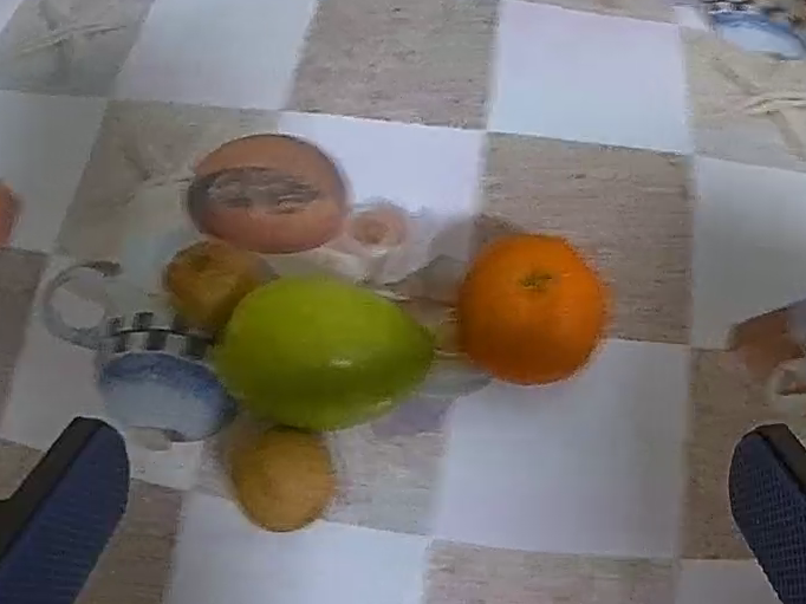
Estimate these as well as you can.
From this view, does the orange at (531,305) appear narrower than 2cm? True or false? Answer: False
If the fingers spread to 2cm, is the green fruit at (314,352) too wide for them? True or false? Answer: True
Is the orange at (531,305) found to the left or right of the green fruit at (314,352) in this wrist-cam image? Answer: right
